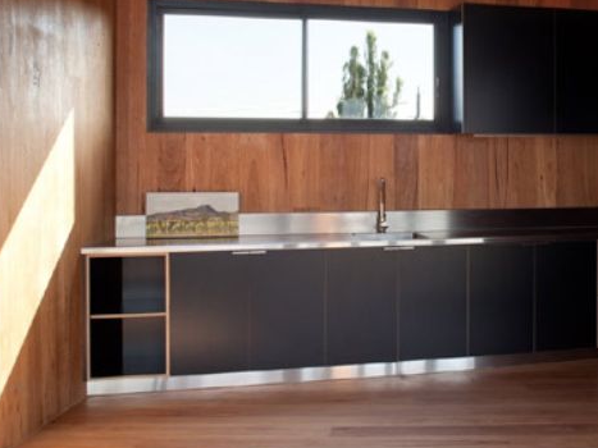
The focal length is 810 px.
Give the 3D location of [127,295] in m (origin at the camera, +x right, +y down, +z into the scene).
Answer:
(-0.90, 0.37, 4.61)

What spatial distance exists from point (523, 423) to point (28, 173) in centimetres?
254

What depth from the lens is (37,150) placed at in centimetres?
395

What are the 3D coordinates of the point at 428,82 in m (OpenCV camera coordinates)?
(0.83, -0.91, 5.14)

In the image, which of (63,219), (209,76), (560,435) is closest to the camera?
(560,435)

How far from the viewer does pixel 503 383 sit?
4472 mm

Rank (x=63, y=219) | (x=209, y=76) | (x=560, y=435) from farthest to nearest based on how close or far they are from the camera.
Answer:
(x=209, y=76)
(x=63, y=219)
(x=560, y=435)

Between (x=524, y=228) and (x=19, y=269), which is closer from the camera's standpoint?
(x=19, y=269)

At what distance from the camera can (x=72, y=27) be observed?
4.26 m

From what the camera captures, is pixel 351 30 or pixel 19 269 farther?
pixel 351 30

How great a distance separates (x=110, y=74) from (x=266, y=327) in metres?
1.71

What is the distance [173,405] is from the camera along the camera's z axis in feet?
14.4

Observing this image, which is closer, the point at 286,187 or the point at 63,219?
the point at 63,219

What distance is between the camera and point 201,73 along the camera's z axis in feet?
16.4

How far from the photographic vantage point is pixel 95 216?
15.3 feet

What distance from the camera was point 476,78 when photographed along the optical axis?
190 inches

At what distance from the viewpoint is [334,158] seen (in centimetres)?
506

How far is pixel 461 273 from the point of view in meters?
4.70

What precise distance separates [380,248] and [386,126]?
904 mm

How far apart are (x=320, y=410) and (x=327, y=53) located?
7.16 ft

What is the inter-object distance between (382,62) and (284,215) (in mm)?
1151

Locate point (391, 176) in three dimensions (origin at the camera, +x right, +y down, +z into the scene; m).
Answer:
(0.58, -0.30, 5.11)

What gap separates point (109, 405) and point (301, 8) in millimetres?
2505
